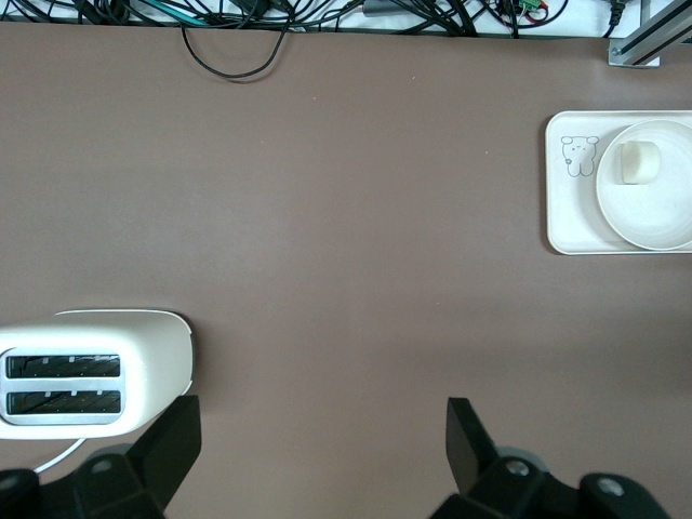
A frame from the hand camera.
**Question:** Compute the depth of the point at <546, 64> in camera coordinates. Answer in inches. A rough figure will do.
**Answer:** 26 inches

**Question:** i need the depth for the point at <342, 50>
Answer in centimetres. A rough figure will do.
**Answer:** 65 centimetres

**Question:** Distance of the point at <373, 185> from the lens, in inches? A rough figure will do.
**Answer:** 26 inches

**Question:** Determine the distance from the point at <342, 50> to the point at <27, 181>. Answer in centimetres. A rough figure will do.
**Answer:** 52 centimetres

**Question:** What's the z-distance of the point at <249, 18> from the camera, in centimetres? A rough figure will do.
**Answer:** 64 centimetres

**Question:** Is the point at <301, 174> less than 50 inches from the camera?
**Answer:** yes

